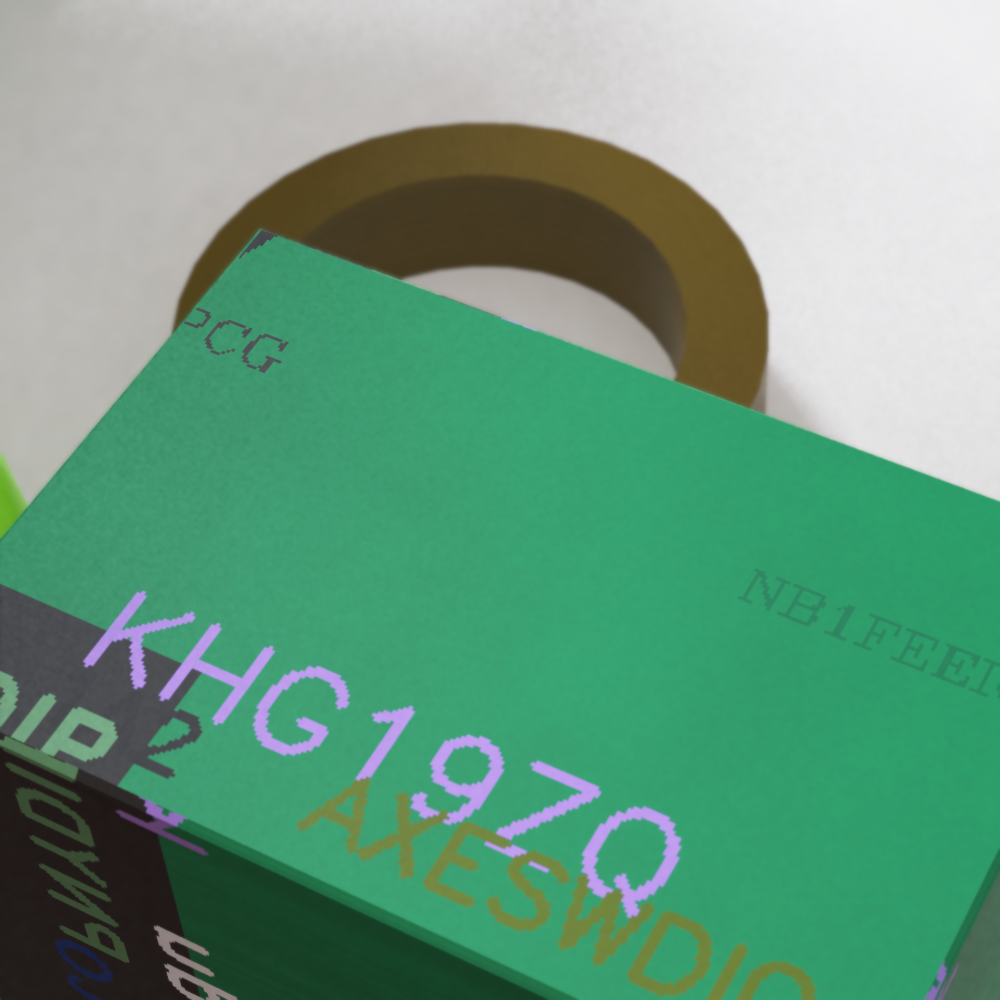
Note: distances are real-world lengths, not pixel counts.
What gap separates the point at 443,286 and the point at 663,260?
50 millimetres

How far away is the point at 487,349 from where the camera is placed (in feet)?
0.886

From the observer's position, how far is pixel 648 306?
19.05 inches

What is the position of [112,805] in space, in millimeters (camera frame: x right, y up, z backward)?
(-35, -28, -239)

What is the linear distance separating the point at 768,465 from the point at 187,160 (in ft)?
0.941

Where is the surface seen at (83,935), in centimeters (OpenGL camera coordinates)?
(-4.2, -4.4, -26.6)

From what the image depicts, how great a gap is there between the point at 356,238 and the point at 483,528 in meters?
0.238

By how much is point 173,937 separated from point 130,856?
0.013 meters

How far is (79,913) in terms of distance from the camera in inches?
10.31

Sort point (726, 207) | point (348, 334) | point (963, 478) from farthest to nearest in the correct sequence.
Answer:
point (726, 207)
point (963, 478)
point (348, 334)

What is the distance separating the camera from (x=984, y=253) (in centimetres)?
49.8

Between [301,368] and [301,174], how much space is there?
22.1 cm

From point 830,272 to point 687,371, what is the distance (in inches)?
2.36

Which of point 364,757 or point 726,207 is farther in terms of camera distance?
point 726,207

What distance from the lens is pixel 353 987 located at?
0.792ft

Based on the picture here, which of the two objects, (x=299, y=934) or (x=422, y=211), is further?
(x=422, y=211)

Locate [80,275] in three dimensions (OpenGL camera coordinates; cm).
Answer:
(-8.1, 4.3, -50.4)

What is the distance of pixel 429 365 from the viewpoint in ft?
0.882

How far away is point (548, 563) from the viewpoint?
0.252 metres

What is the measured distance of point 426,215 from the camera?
0.489 m

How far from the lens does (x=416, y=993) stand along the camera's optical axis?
235 mm

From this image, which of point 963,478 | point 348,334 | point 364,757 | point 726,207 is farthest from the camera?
point 726,207

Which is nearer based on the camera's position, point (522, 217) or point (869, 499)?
point (869, 499)
